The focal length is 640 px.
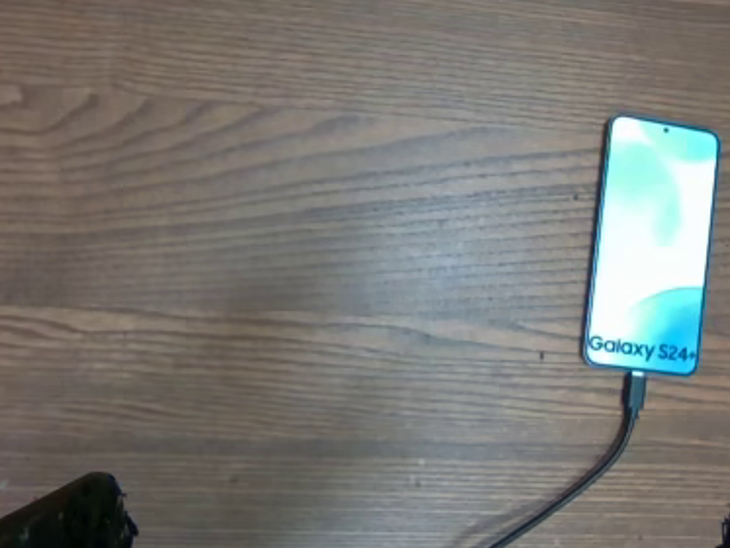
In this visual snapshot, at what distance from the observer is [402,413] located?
37.6 centimetres

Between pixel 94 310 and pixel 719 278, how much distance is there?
1.248ft

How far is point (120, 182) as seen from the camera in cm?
38.0

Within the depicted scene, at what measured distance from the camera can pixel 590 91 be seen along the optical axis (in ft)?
1.290

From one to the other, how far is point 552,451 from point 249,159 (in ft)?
0.829

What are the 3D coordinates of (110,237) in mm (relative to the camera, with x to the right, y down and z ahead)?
(-142, -20, 377)

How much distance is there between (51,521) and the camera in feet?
0.269

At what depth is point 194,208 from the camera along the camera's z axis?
380 mm

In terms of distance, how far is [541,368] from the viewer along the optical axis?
0.381 m

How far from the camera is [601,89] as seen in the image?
39.4 centimetres

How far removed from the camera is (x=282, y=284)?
1.243 feet

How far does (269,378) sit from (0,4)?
260 mm

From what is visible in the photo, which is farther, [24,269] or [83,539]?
[24,269]

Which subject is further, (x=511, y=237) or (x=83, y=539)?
(x=511, y=237)

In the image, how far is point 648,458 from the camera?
0.379 m

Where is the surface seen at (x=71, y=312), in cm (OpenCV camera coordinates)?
(-16.2, 2.2, 37.4)

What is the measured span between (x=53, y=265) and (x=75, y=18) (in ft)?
0.466

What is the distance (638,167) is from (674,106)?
0.053 m

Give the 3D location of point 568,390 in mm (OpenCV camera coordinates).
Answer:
(126, 72, 380)

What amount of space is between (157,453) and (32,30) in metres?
0.250

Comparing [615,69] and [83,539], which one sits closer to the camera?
[83,539]
